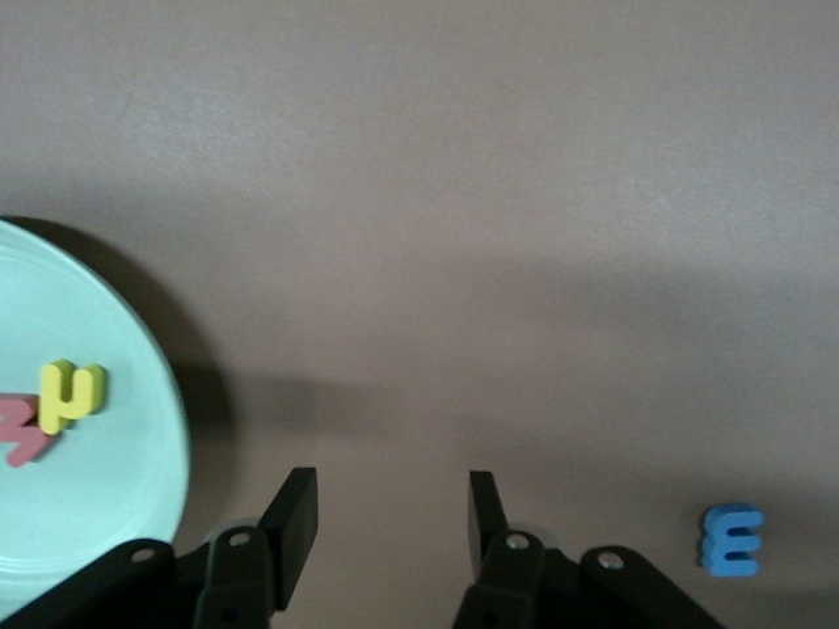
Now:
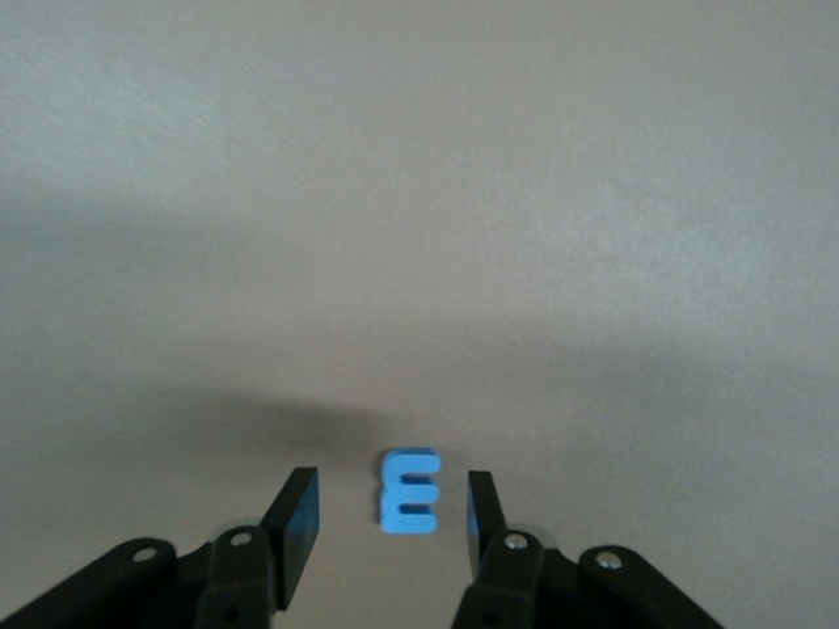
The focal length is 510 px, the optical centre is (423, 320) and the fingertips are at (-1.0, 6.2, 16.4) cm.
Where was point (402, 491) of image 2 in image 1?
[729, 542]
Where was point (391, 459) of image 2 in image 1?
[718, 515]
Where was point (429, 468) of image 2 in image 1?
[752, 522]
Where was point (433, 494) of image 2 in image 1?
[755, 544]
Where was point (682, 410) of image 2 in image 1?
out of view
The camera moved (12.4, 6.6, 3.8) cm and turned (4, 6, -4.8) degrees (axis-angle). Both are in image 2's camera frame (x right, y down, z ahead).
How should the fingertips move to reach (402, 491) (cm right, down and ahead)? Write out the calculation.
Same point in image 1: (729, 542)
Lens distortion: small
Corrected for the turn = (729, 542) rotated by (-4, -6, 4.8) degrees = (649, 595)
Disparity in x = 649 - 402 = 247 px
Pixels from centre = 649 - 423 = 226 px
Depth = (focal length · move right - pixels from centre · move ahead) / disparity = (510 · 12.4 - 226 · 3.8) / 247 = (6324 - 858.8) / 247 = 5465.2 / 247 = 22.1 cm
Right of the camera = (x - centre x) · depth / focal length = (402 - 423) · 22.1 / 510 = -0.9 cm
Down from the camera = (y - centre y) · depth / focal length = (491 - 320) · 22.1 / 510 = 7.4 cm
Offset = (right, down, depth) - fingertips = (-0.9, 7.4, 22.1) - (-1.0, 6.2, 16.4) = (0.1, 1.2, 5.7) cm
Is that point where the fingertips would close? no
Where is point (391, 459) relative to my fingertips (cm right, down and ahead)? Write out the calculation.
Same point in image 1: (718, 515)
Lens distortion: small
Corrected for the turn = (718, 515) rotated by (-4, -6, 4.8) degrees = (640, 567)
Disparity in x = 640 - 391 = 249 px
Pixels from centre = 640 - 423 = 217 px
Depth = (focal length · move right - pixels from centre · move ahead) / disparity = (510 · 12.4 - 217 · 3.8) / 249 = (6324 - 824.6) / 249 = 5499.4 / 249 = 22.1 cm
Right of the camera = (x - centre x) · depth / focal length = (391 - 423) · 22.1 / 510 = -1.4 cm
Down from the camera = (y - centre y) · depth / focal length = (459 - 320) · 22.1 / 510 = 6.0 cm
Offset = (right, down, depth) - fingertips = (-1.4, 6.0, 22.1) - (-1.0, 6.2, 16.4) = (-0.4, -0.2, 5.7) cm
Is that point where the fingertips would close? no
